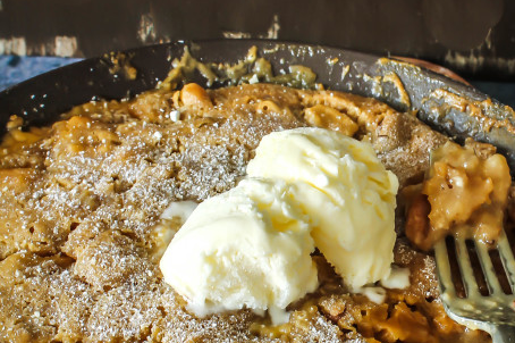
Seen from the camera, the scoop of ice cream near 337,198 lies at a depth of 489 mm.
Of the point at 480,172 and the point at 459,1, the one farther from the camera is the point at 459,1.
Along the camera's viewing axis, the point at 132,139 is 549 mm out.
The segment joining the point at 33,19 and the scoop of ice cream near 337,198 has a length of 318 mm.
The point at 132,139 and the point at 459,1 are 237 mm apart.
The distance between the lens and the point at 33,19 is 725 mm.
